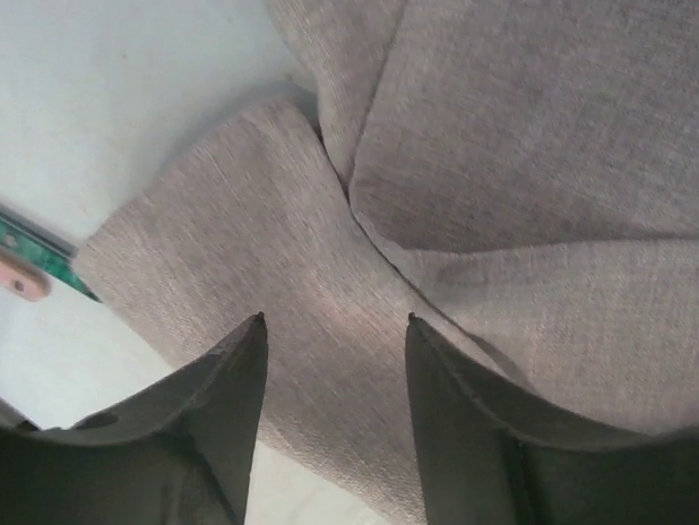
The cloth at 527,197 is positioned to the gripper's right.
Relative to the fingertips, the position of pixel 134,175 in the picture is higher.
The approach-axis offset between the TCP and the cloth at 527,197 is 45 mm.
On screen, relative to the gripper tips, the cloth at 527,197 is higher.
